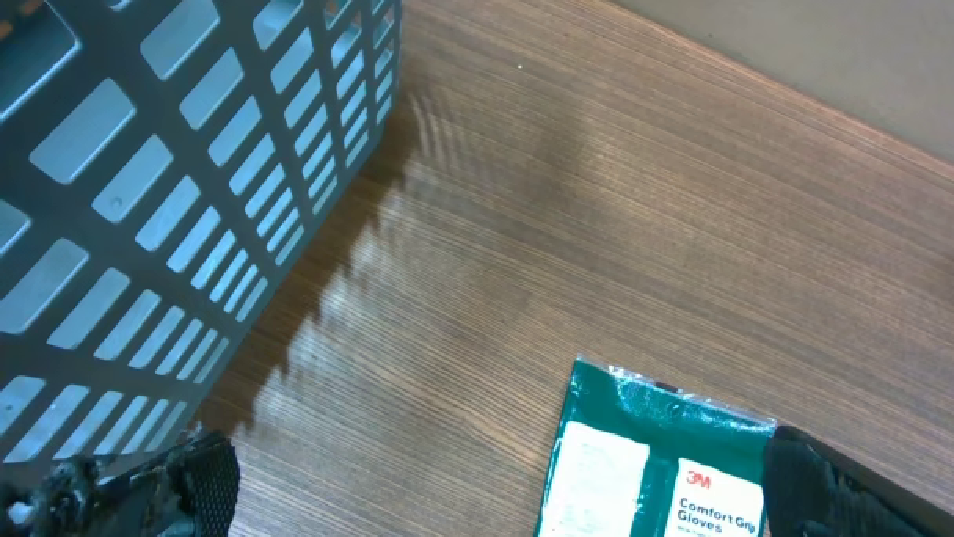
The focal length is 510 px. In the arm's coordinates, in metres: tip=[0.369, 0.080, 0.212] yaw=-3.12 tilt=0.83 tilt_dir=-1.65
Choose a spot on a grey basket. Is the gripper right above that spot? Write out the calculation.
Grey basket: at (196, 104)
Where the gripper would land: (460, 469)
Gap right in the image ≈ -0.092 m
Gap up in the image ≈ 0.104 m
Image right, in the arm's axes = (cos(yaw), sin(yaw)) = (cos(-3.12), sin(-3.12)) = (-1.000, -0.022)
Image up, in the arm's axes = (-sin(yaw), cos(yaw)) = (0.022, -1.000)
Move = gap right * image right + gap up * image up = -0.092 * (-1.000, -0.022) + 0.104 * (0.022, -1.000) = (0.094, -0.102) m
Goal = tip + move = (0.369, 0.080) + (0.094, -0.102) = (0.463, -0.022) m
Distance to move = sqrt(0.094^2 + (-0.102)^2) = 0.139 m
Lined up (within 0.02 m)? 0.139 >= 0.02, so no
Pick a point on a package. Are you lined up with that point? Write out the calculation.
Package: at (653, 496)
Where the gripper would land: (460, 469)
Gap right in the image ≈ 0.115 m
Gap up in the image ≈ -0.014 m
Image right, in the arm's axes = (cos(yaw), sin(yaw)) = (cos(-3.12), sin(-3.12)) = (-1.000, -0.022)
Image up, in the arm's axes = (-sin(yaw), cos(yaw)) = (0.022, -1.000)
Move = gap right * image right + gap up * image up = 0.115 * (-1.000, -0.022) + (-0.014) * (0.022, -1.000) = (-0.115, 0.011) m
Goal = tip + move = (0.369, 0.080) + (-0.115, 0.011) = (0.254, 0.091) m
Distance to move = sqrt((-0.115)^2 + 0.011^2) = 0.116 m
Lined up (within 0.02 m)? 0.116 >= 0.02, so no
